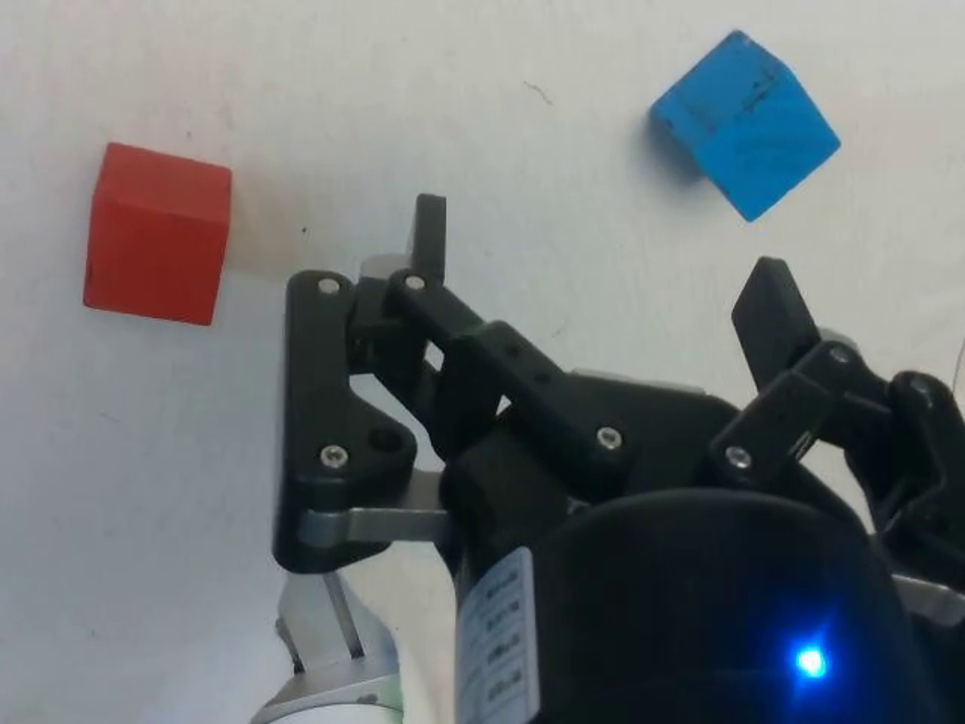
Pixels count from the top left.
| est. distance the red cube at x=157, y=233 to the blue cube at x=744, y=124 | 234 millimetres |
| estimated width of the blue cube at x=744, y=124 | 68 millimetres |
